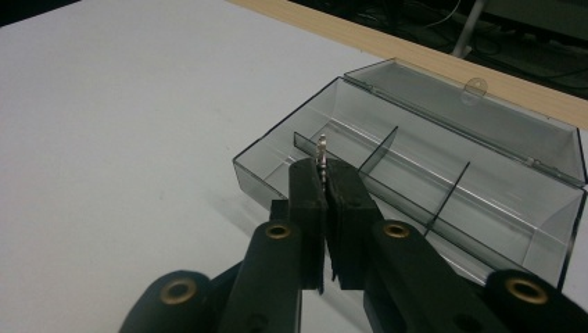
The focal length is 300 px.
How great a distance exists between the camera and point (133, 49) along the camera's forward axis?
37.1 cm

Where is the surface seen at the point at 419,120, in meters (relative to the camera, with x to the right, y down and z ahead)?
(0.096, -0.035, 0.229)

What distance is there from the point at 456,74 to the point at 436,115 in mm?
178

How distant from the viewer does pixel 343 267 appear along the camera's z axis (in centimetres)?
7.9

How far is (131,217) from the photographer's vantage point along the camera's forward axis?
22.0 centimetres

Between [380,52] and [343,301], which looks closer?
[343,301]

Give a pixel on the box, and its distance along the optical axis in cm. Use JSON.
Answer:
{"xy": [445, 172], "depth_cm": 24.0}

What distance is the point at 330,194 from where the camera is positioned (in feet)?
0.289

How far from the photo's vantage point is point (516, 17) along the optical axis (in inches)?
58.01

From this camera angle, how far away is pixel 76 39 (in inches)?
15.16

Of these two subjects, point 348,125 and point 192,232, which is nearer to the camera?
point 192,232

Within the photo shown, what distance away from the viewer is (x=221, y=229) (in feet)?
0.700

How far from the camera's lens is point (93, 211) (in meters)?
0.222

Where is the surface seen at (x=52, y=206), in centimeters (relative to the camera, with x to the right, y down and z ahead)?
(-18.2, 3.0, 22.5)

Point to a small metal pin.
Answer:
(322, 147)

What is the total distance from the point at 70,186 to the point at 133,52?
0.203 metres

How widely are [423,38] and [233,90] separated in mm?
1611

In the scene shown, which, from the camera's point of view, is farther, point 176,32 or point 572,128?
point 176,32

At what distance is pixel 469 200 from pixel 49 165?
339mm
